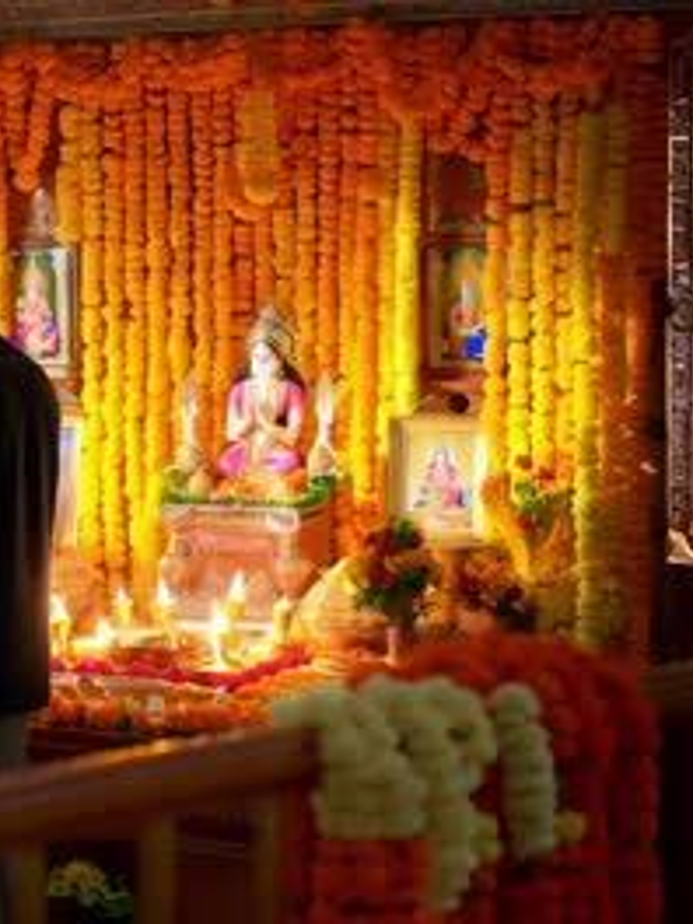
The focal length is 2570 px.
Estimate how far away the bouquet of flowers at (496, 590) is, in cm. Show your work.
Endpoints: (497, 548), (497, 628)
Actual size ≈ 20.4 cm
Apparent size = 628 − 548 = 80 px
Distance from the camera = focal length × actual size / apparent size = 2570 × 20.4 / 80 = 655.3 cm
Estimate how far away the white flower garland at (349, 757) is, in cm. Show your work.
Endpoints: (316, 688), (388, 838)
Actual size ≈ 18.7 cm
Apparent size = √((388 − 316)² + (838 − 688)²) = 166 px
Distance from the camera = focal length × actual size / apparent size = 2570 × 18.7 / 166 = 289.5 cm
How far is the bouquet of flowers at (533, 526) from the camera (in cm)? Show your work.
Endpoints: (527, 459), (527, 579)
Actual size ≈ 30.8 cm
Apparent size = 579 − 459 = 120 px
Distance from the camera = focal length × actual size / apparent size = 2570 × 30.8 / 120 = 659.6 cm
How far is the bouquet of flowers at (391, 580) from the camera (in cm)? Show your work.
Endpoints: (396, 516), (396, 627)
Actual size ≈ 28.5 cm
Apparent size = 627 − 516 = 111 px
Distance from the camera = focal length × actual size / apparent size = 2570 × 28.5 / 111 = 659.9 cm
